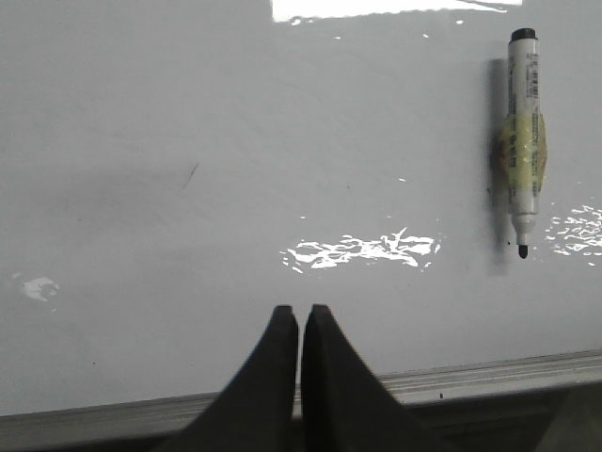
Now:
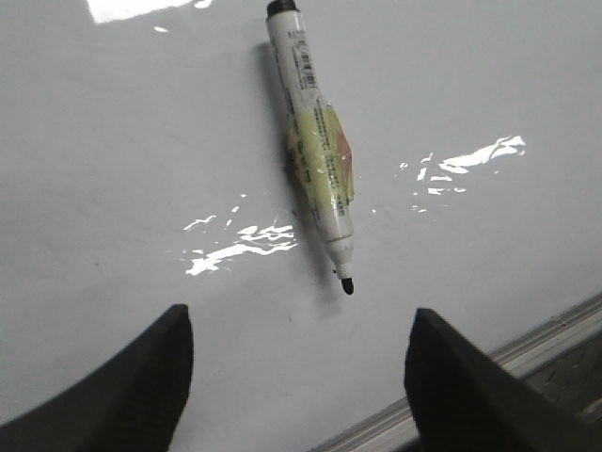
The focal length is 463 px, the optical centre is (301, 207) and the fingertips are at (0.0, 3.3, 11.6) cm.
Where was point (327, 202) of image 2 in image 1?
[525, 184]
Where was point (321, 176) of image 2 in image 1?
[525, 164]
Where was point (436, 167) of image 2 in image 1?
out of view
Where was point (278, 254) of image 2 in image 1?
[468, 219]
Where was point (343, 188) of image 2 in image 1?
[539, 178]
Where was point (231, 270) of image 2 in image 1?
[428, 223]
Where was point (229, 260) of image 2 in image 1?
[429, 215]
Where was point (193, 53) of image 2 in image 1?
[443, 56]
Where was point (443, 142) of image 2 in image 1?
out of view
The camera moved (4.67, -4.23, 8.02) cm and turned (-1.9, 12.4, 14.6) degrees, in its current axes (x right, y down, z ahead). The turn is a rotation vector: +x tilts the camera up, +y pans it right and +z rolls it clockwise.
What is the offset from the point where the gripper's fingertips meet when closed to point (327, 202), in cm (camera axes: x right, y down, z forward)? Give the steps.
Match in image 1: (525, 184)
Lens distortion: small
With the camera's turn undone = (525, 184) rotated by (1.9, -12.4, -14.6) degrees = (399, 131)
Shift in x = 399 - 327 = 72 px
Pixels from centre = 399 - 301 = 98 px
Depth = (focal length * move right - pixels from centre * move ahead) / shift = (463 * 4.67 - 98 * 8.02) / 72 = (2162.21 - 785.96) / 72 = 1376.25 / 72 = 19.1 cm
Right of the camera = (x - centre x) * depth / focal length = (327 - 301) * 19.1 / 463 = 1.1 cm
Down from the camera = (y - centre y) * depth / focal length = (202 - 207) * 19.1 / 463 = -0.2 cm
Offset = (right, down, depth) - fingertips = (1.1, -0.2, 19.1) - (0.0, 3.3, 11.6) = (1.1, -3.5, 7.5) cm
Between the fingers? no
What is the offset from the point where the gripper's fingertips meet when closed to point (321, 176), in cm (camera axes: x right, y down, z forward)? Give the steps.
Match in image 1: (525, 164)
Lens distortion: small
With the camera's turn undone = (525, 164) rotated by (1.9, -12.4, -14.6) degrees = (395, 113)
Shift in x = 395 - 321 = 74 px
Pixels from centre = 395 - 301 = 94 px
Depth = (focal length * move right - pixels from centre * move ahead) / shift = (463 * 4.67 - 94 * 8.02) / 74 = (2162.21 - 753.88) / 74 = 1408.33 / 74 = 19.0 cm
Right of the camera = (x - centre x) * depth / focal length = (321 - 301) * 19.0 / 463 = 0.8 cm
Down from the camera = (y - centre y) * depth / focal length = (176 - 207) * 19.0 / 463 = -1.3 cm
Offset = (right, down, depth) - fingertips = (0.8, -1.3, 19.0) - (0.0, 3.3, 11.6) = (0.8, -4.6, 7.4) cm
Between the fingers? no
